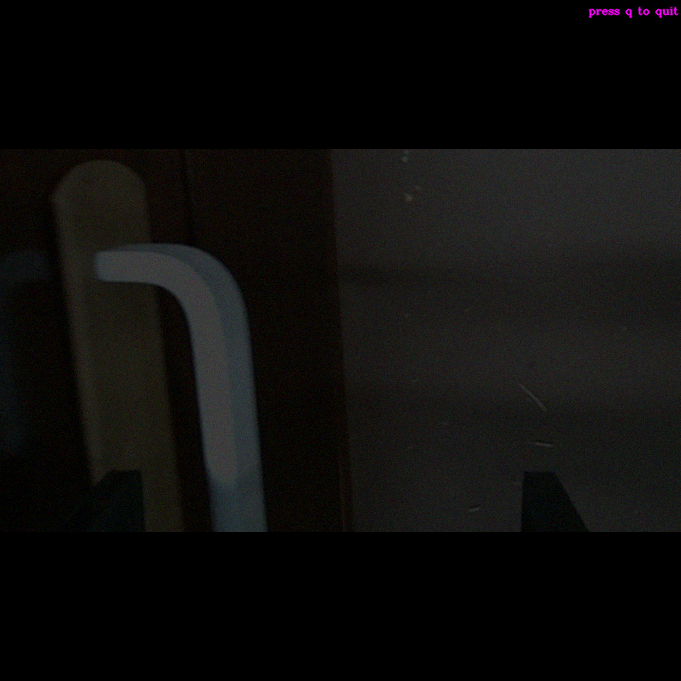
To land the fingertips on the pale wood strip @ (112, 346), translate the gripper 5.3 cm left, 4.1 cm up and 0.7 cm back.
